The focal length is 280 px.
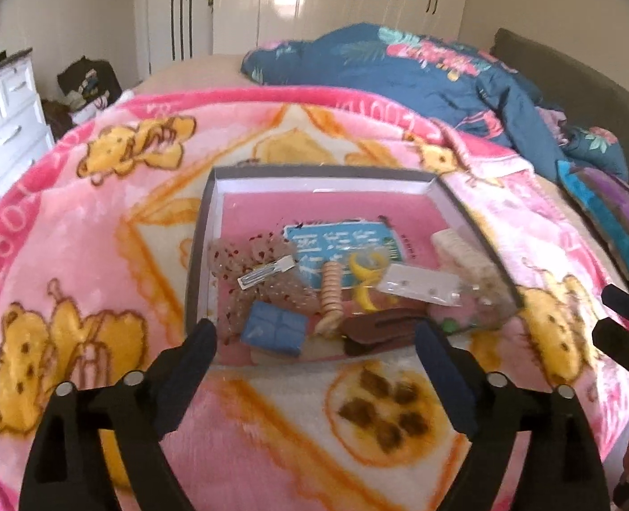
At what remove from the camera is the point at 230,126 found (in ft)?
1.454

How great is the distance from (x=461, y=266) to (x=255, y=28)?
2.583 meters

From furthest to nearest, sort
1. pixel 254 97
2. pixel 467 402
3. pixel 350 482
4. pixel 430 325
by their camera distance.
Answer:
1. pixel 254 97
2. pixel 350 482
3. pixel 430 325
4. pixel 467 402

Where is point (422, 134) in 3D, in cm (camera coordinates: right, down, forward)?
(21.2, -23.8, 47.5)

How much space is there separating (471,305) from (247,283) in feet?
0.610

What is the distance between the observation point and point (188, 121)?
0.422 m

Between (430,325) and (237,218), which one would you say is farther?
(237,218)

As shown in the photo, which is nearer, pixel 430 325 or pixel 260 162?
pixel 430 325

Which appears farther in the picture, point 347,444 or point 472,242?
point 472,242

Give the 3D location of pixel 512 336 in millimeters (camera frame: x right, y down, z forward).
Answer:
(216, 90, 235)

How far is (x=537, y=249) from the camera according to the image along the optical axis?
1.069ft

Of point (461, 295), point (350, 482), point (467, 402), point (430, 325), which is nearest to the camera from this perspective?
point (467, 402)

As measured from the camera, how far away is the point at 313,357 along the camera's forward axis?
0.656 feet

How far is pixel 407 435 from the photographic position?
0.540ft

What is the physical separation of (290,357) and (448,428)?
139mm

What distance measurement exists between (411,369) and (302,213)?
202 millimetres

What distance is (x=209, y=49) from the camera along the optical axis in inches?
86.96

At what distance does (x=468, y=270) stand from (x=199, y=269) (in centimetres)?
24.9

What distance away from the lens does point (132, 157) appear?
351mm

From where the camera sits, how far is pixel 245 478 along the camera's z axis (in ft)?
0.439

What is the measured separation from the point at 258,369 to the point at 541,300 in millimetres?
343

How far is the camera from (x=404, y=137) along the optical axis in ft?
1.545

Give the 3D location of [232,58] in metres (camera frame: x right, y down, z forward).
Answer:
(-0.397, -0.949, 1.042)
